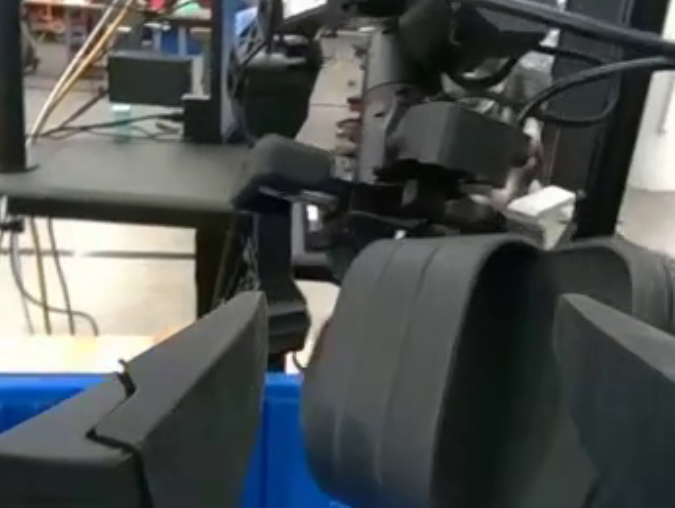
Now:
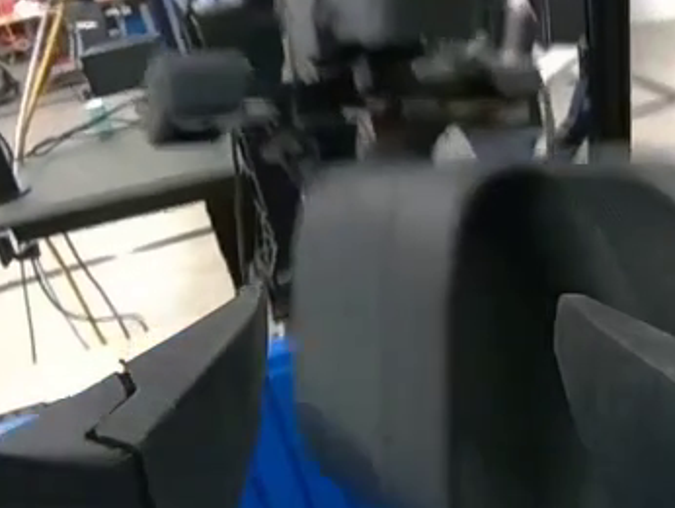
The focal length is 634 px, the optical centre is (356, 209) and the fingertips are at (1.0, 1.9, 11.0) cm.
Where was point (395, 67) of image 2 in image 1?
[435, 194]
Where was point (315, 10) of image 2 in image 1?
[387, 136]
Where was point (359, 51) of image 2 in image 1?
[413, 175]
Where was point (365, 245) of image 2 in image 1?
[399, 293]
